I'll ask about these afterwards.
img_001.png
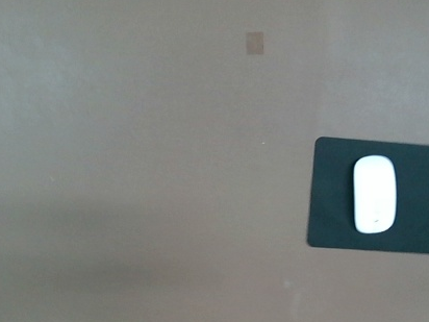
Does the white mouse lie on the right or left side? right
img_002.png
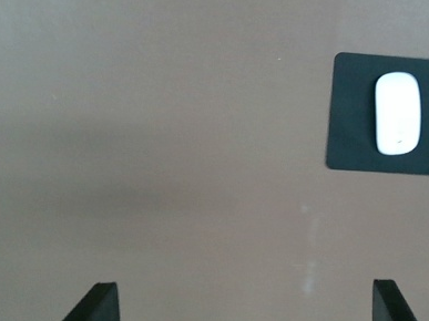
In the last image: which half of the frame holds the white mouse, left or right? right
